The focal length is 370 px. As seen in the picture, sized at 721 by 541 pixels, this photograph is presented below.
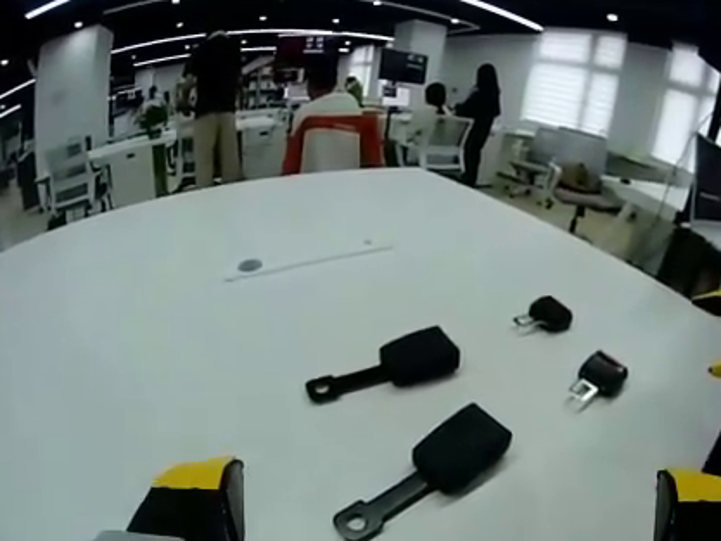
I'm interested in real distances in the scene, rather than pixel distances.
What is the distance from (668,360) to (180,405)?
0.60m

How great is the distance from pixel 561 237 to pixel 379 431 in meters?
0.69

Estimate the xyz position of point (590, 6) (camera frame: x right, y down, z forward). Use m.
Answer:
(2.707, -3.647, 3.196)

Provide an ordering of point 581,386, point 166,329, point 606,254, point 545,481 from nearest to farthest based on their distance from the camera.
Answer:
1. point 545,481
2. point 581,386
3. point 166,329
4. point 606,254

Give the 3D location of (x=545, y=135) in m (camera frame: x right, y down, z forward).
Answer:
(1.890, -1.493, 3.368)

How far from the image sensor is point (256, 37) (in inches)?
203.79

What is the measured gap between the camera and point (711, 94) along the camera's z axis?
242.4 cm

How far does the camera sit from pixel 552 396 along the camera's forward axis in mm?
328

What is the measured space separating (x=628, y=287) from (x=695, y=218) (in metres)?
0.36

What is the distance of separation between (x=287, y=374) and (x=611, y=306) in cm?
50.0

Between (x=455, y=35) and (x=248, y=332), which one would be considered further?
(x=455, y=35)

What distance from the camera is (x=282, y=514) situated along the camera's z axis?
0.22 metres

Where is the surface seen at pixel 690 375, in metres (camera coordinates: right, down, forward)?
(0.438, 0.139, 0.330)

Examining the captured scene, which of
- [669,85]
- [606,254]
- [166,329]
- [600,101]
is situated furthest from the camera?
[600,101]

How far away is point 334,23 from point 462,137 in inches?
160.00

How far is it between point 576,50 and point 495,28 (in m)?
1.68

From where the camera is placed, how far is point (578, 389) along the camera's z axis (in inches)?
13.14

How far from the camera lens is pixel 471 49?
18.866ft

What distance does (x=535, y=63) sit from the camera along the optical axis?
4.69m

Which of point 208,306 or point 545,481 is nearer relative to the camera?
point 545,481

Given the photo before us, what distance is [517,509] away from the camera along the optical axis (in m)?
0.22

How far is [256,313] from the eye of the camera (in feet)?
1.49

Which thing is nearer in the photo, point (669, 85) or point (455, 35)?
point (669, 85)
